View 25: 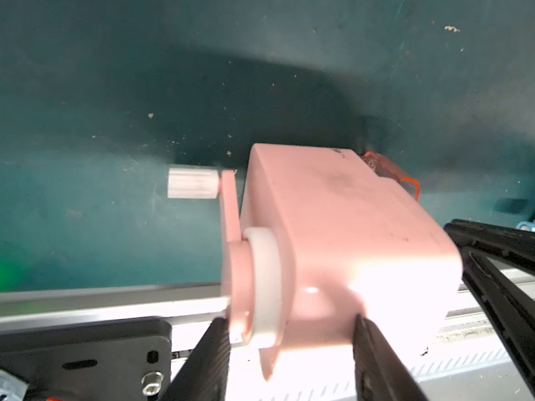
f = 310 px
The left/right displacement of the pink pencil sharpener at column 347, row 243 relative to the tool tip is 16 mm right.
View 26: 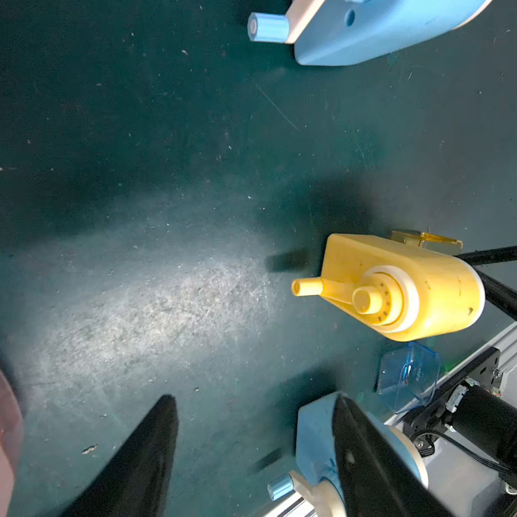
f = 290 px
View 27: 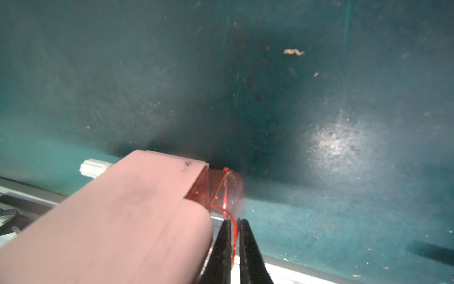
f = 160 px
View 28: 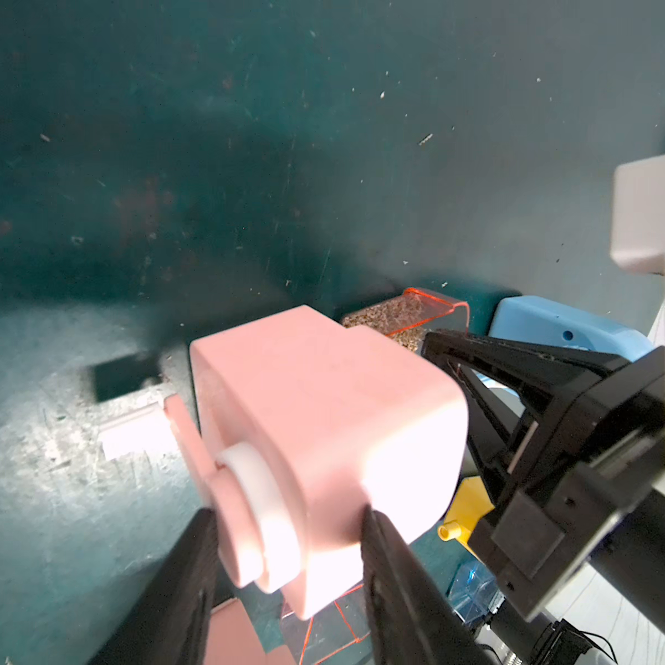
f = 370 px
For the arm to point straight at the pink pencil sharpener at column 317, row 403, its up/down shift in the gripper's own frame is 28 mm up.
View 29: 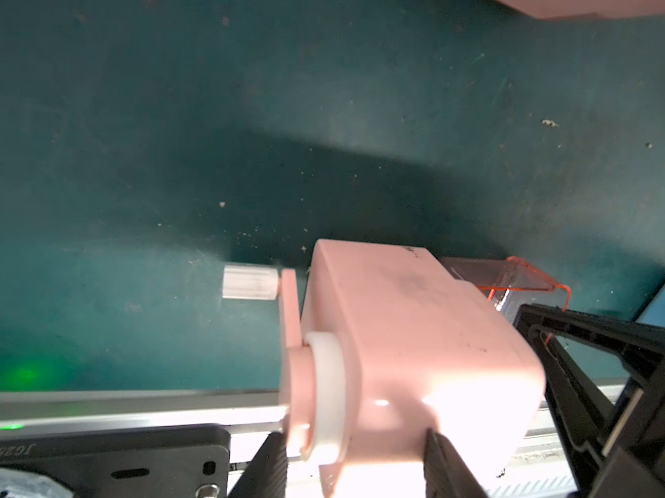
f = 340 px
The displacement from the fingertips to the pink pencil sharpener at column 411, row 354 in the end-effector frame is 14 mm right, 27 mm up and 8 mm forward.
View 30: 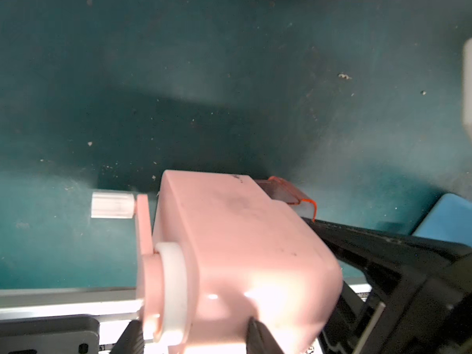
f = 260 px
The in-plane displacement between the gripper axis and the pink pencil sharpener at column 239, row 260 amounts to 14 mm right and 29 mm up.
